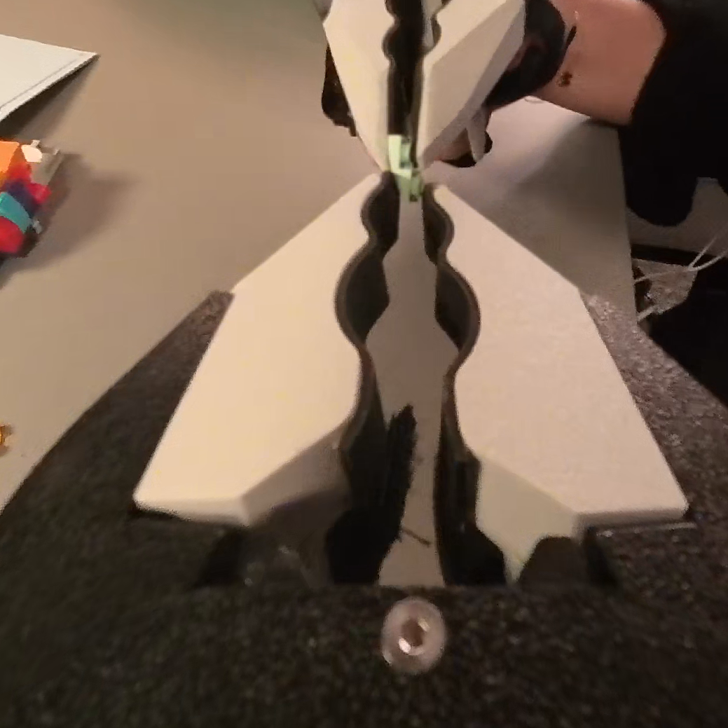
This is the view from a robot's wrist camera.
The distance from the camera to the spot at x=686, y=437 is 7 cm.
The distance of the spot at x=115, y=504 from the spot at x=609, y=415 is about 6 cm.
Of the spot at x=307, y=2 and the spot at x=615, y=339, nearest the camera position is the spot at x=615, y=339.
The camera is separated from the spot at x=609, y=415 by 8 cm.
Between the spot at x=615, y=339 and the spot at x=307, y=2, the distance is 39 cm.
